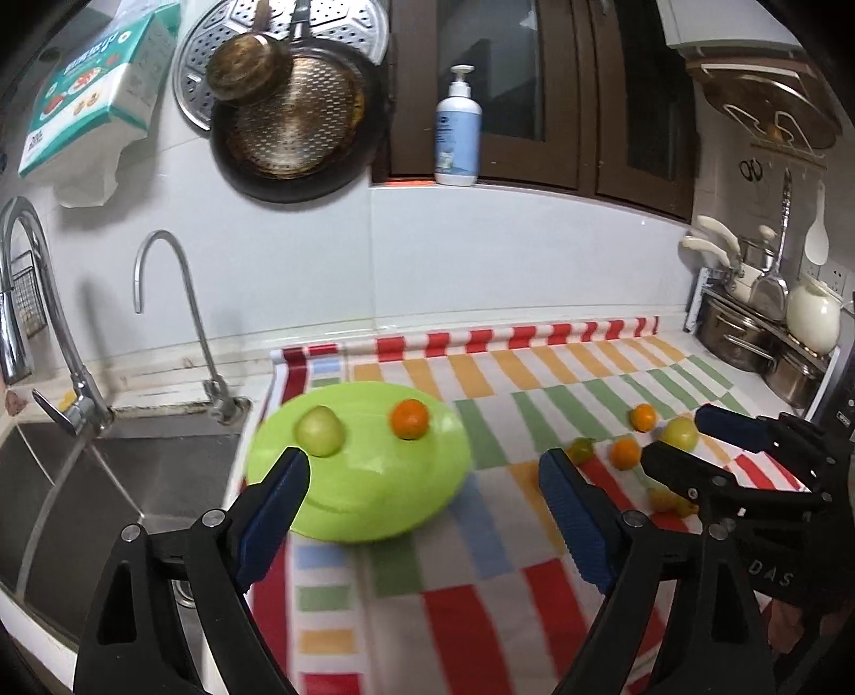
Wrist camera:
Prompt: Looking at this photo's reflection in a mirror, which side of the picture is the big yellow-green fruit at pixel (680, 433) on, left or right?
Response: left

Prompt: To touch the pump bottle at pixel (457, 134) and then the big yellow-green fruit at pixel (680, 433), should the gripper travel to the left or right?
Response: right

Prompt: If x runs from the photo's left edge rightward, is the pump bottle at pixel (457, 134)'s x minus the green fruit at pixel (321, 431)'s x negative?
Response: no

